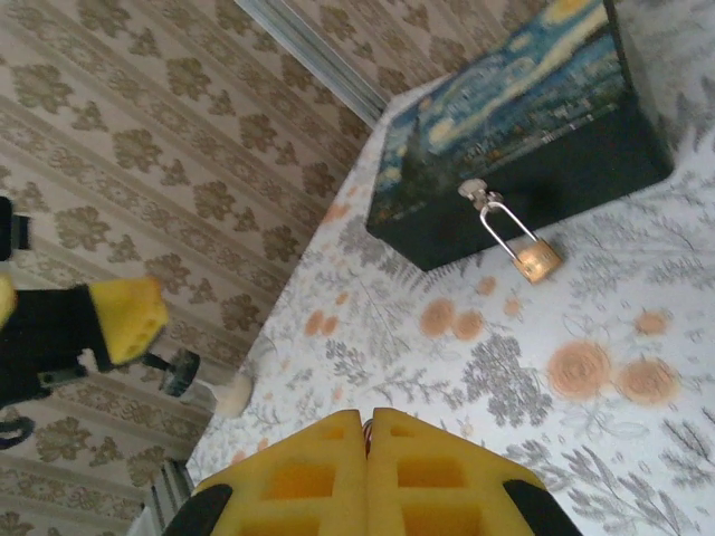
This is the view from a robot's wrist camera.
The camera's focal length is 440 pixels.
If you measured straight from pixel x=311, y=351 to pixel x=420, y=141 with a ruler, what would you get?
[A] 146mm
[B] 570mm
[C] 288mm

[C] 288mm

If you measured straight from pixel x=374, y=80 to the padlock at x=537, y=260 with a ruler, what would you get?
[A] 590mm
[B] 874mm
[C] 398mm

[A] 590mm

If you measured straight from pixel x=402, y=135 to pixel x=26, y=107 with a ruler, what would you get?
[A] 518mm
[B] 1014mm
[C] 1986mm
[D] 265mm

[A] 518mm

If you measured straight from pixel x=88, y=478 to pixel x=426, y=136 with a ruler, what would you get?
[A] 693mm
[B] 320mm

[A] 693mm

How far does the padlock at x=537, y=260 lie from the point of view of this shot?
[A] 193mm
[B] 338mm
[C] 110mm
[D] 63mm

[B] 338mm

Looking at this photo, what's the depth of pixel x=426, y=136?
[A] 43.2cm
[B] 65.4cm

[A] 43.2cm

